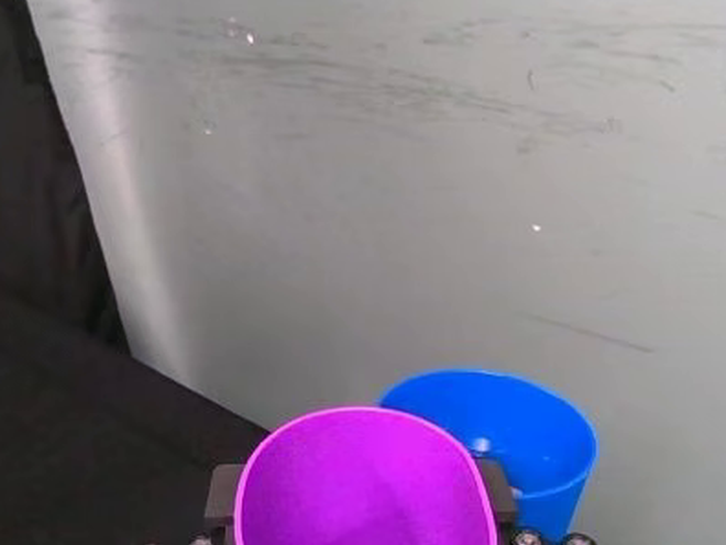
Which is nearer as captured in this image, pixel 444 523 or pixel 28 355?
pixel 444 523

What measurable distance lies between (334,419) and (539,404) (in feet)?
0.45

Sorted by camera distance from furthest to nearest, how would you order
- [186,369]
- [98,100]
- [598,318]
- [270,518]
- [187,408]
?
[186,369] → [98,100] → [598,318] → [187,408] → [270,518]

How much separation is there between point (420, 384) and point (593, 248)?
1.230ft

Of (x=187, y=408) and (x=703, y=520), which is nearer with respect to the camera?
(x=187, y=408)

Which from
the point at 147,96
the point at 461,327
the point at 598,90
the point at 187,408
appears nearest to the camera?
the point at 187,408

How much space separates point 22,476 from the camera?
0.45 m

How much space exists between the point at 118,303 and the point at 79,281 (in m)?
0.16

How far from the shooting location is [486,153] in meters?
0.63

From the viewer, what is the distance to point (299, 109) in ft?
2.42

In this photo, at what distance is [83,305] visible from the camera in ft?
3.09

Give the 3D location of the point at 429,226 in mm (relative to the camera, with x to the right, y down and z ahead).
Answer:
(64, -45, 704)

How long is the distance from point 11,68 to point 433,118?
1.668 ft

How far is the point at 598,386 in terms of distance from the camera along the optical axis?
67.2 centimetres

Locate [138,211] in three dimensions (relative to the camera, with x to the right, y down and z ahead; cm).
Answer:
(-31.7, -8.6, 99.5)

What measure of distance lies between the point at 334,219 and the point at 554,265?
0.797 feet

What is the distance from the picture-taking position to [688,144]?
53.6 cm

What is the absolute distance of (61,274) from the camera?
913mm

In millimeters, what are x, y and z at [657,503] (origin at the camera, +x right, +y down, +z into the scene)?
(271, 213, 693)

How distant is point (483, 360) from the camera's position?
73.9 cm

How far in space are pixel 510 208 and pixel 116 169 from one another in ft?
1.90

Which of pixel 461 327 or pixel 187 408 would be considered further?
pixel 461 327

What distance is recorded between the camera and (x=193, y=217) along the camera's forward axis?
0.93 meters
